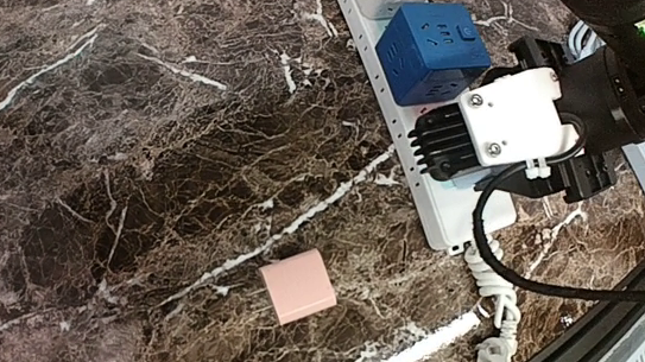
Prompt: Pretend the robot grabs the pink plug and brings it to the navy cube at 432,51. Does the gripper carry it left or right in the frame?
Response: Right

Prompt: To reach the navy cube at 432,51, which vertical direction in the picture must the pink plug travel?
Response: Up

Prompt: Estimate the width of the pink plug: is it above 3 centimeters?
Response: Yes

